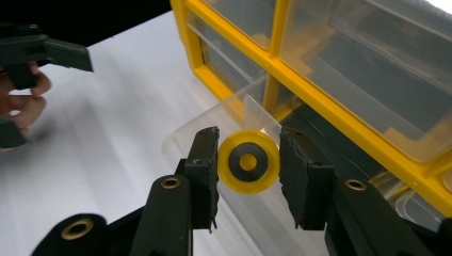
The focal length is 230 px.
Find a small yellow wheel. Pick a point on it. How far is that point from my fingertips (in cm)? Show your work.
Where the fingertips would meet: pixel (243, 141), depth: about 11.2 cm
Small yellow wheel: pixel (248, 152), depth: about 8.9 cm
Forward = object depth - fingertip depth = 8.9 - 11.2 = -2.3 cm
Right of the fingertips: about 0.0 cm
Down from the fingertips: about 0.3 cm
Straight-line distance = sqrt(forward^2 + right^2 + down^2) = sqrt((-2.3)^2 + 0.0^2 + 0.3^2) = 2.3 cm
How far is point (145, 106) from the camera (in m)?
0.311
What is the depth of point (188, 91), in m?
0.321
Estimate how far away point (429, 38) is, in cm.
9.3
